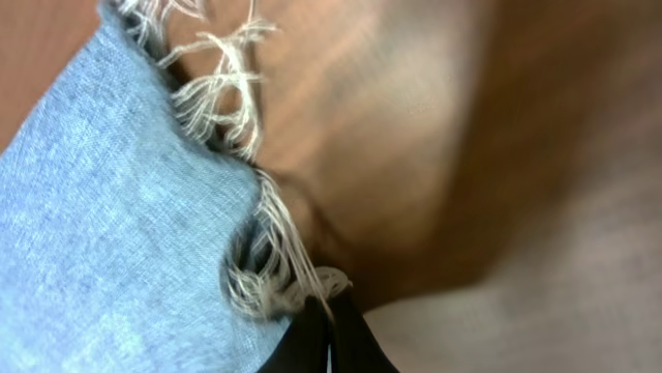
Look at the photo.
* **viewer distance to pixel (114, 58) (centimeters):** 9
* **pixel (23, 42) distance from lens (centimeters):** 10
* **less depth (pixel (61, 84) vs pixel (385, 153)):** pixel (385, 153)
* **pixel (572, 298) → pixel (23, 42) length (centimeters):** 16
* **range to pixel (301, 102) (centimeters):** 8
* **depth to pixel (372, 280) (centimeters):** 9
